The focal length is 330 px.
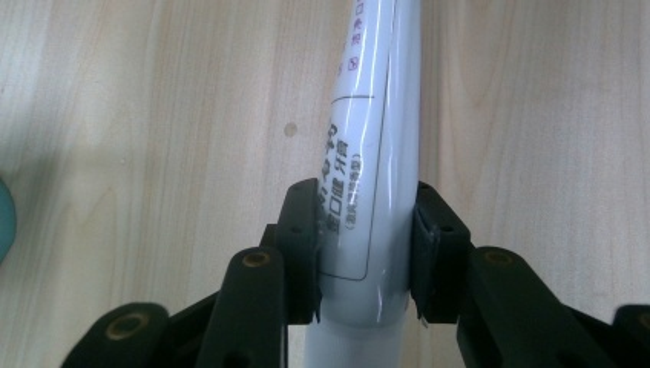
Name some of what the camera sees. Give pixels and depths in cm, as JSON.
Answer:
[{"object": "white printed plastic toothpaste tube", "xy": [376, 154], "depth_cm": 8.7}]

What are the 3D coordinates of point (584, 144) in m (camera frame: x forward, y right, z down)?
(0.135, 0.107, -0.016)

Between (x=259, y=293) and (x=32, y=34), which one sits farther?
(x=32, y=34)

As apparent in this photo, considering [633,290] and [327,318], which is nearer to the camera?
[327,318]

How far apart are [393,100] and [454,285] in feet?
0.159

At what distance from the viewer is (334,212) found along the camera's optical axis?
8.9cm

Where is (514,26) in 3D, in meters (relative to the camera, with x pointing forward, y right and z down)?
(0.144, 0.084, -0.069)

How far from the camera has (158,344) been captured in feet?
0.176

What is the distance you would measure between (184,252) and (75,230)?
0.191ft

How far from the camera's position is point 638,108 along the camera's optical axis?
13.4cm

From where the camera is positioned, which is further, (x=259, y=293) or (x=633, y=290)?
(x=633, y=290)

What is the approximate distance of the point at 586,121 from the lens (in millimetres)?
136

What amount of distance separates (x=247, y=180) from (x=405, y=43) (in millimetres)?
93

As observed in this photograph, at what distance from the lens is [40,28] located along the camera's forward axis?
17.6cm

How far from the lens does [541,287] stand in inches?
2.44

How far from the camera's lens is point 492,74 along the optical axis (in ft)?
0.469

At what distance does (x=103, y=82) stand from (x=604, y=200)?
0.235 m

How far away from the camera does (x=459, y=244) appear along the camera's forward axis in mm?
74
